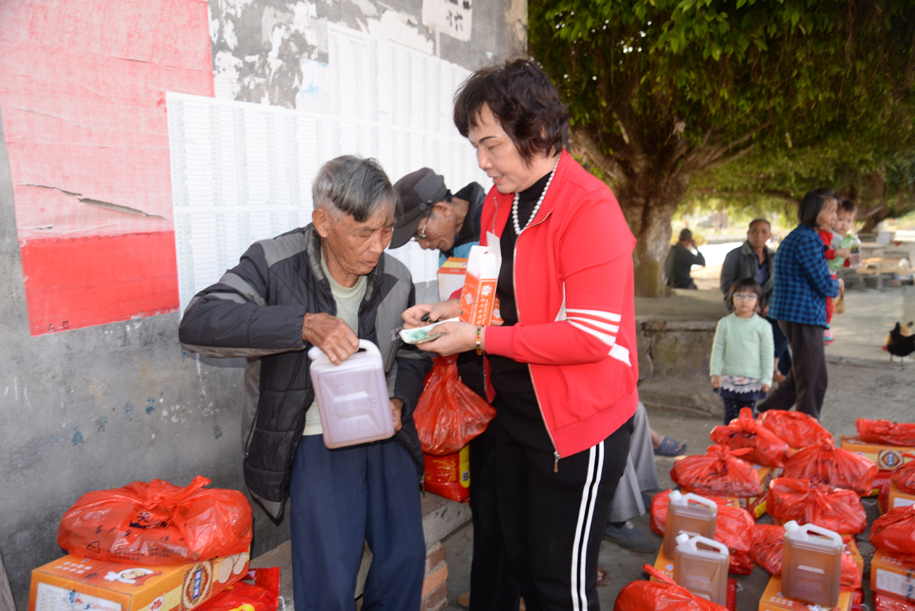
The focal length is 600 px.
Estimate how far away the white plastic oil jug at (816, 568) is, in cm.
252.3
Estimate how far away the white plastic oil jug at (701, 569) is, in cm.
261.1
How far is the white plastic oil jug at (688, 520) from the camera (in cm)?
293.9
